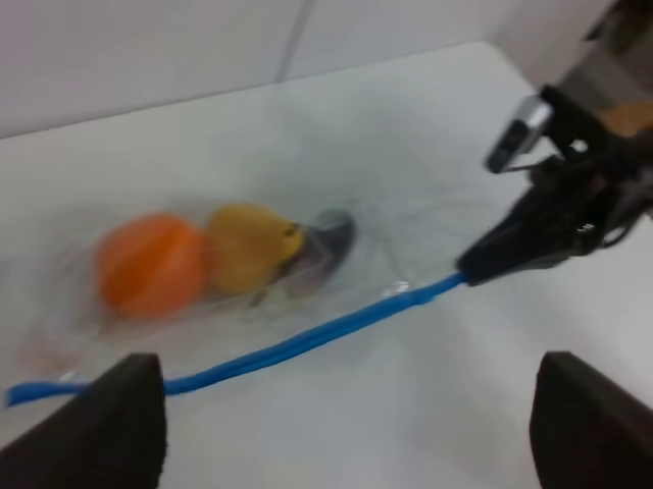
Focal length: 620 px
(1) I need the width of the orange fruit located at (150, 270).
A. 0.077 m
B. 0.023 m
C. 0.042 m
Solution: A.
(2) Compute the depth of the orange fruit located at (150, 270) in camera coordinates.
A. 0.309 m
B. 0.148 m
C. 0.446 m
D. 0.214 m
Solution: C.
